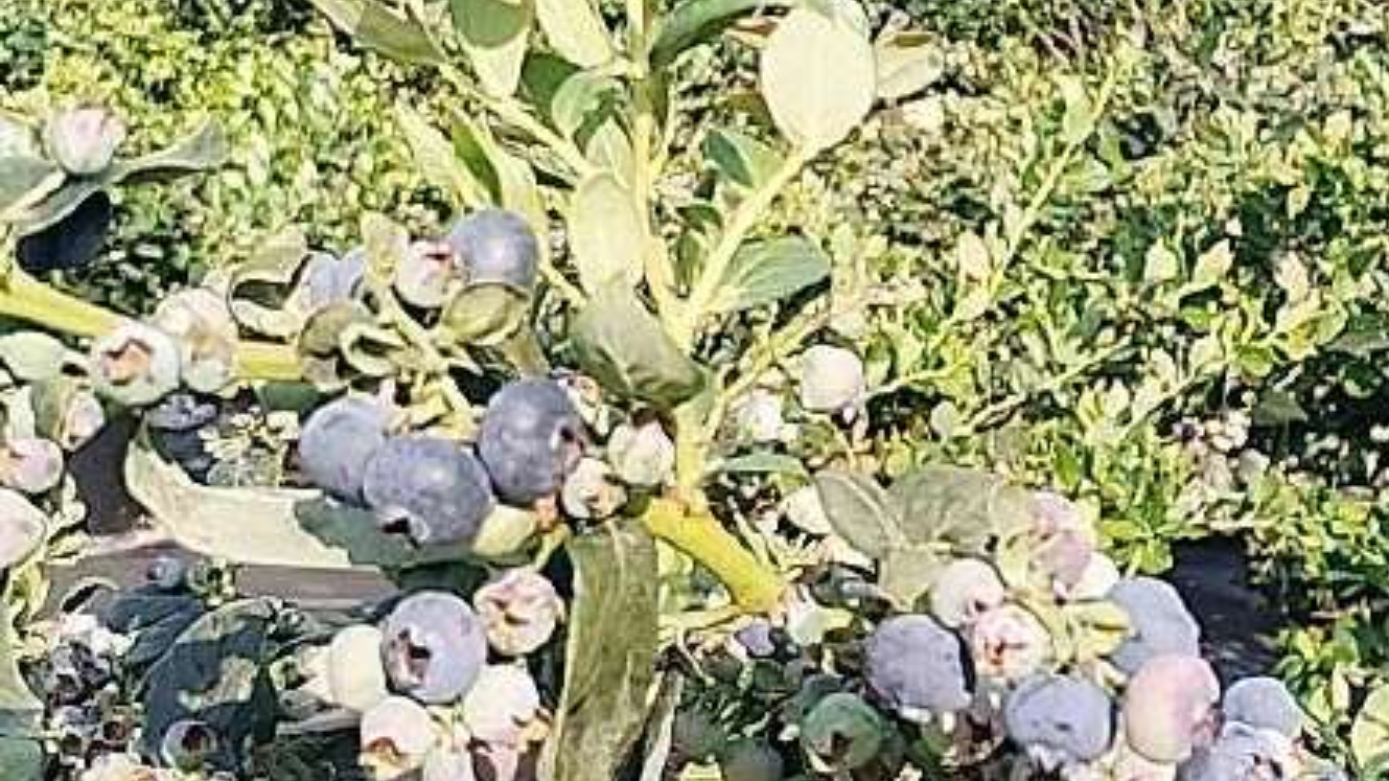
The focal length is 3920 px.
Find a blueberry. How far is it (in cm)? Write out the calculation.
Pixel: (427, 490)
Edges: (368, 462), (484, 515)
Apparent span = sqrt((484 - 368)^2 + (515 - 462)^2) = 128 px
Actual span: about 1.6 cm
Distance = focal length * actual span / apparent span = 3920 * 1.6 / 128 = 49.0 cm
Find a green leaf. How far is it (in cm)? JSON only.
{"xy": [600, 688], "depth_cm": 51.5}
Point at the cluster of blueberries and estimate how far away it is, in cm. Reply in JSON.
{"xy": [1086, 722], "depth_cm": 49.8}
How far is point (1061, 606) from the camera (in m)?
0.521
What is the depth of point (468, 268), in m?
0.523
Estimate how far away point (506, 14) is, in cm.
56.7
